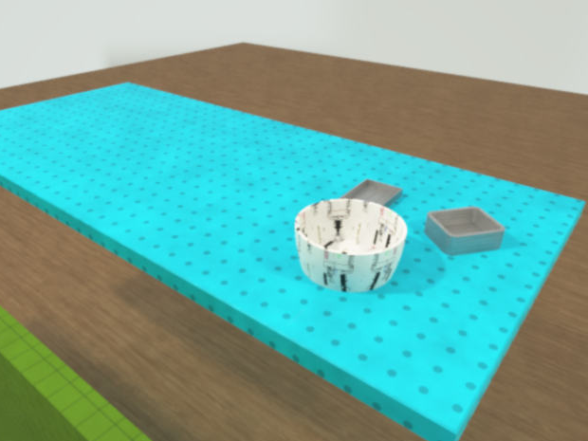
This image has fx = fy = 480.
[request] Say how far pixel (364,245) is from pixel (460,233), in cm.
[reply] approximately 13.5 cm
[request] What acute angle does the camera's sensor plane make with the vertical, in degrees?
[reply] approximately 30 degrees
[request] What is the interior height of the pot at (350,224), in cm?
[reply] approximately 5.4 cm
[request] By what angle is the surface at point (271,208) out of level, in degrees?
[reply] approximately 0 degrees
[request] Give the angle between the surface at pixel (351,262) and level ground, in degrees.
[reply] approximately 87 degrees
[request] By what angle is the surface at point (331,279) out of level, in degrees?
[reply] approximately 78 degrees
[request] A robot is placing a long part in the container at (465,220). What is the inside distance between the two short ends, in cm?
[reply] approximately 7.1 cm
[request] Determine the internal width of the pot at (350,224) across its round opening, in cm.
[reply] approximately 12.2 cm
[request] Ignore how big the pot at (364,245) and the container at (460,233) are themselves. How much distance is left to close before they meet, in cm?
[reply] approximately 6.6 cm
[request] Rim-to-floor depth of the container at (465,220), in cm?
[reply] approximately 2.3 cm
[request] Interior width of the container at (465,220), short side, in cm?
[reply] approximately 5.8 cm
